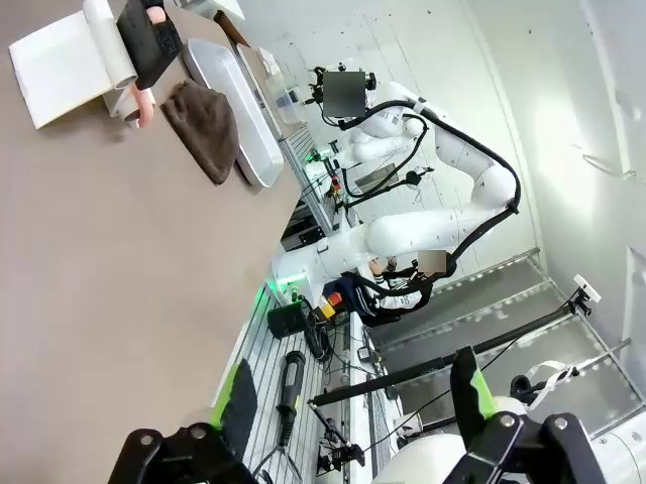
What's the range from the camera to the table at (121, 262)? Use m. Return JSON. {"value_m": 0.32}
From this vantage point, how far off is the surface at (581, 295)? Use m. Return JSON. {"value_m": 0.58}
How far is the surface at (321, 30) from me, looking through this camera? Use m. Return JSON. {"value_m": 3.20}
